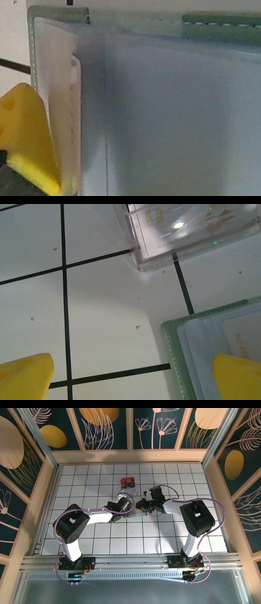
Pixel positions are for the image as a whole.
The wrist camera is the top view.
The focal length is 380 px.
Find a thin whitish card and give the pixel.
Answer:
[75,114]

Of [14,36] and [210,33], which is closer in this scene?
[210,33]

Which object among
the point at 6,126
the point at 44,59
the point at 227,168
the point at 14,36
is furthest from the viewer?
the point at 14,36

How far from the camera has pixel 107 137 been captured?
0.423 feet

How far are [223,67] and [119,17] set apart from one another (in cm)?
4.7

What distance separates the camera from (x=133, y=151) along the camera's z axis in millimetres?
123

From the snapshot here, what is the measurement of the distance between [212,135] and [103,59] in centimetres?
4.5

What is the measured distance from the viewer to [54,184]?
13.0 centimetres

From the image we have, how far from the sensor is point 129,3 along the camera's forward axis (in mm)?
127

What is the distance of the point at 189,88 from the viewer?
105 mm

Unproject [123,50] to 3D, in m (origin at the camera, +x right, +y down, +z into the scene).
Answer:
(-0.002, -0.015, 0.122)

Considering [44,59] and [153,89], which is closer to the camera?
[153,89]

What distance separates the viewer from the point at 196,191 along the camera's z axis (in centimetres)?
10.8

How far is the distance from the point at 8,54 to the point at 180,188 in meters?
0.12

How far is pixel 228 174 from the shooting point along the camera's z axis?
0.10m

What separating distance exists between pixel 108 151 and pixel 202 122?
39 millimetres

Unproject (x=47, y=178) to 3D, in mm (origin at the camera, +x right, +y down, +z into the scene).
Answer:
(-28, 27, 126)

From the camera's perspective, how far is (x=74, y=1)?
0.476 feet
